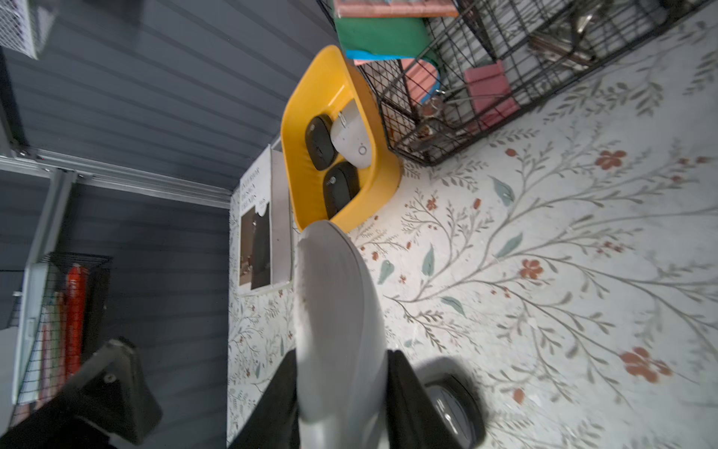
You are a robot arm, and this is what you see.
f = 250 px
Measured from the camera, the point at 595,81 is 0.194 m away.
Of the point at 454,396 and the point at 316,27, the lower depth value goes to the point at 454,396.
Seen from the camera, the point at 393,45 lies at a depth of 0.243 m.
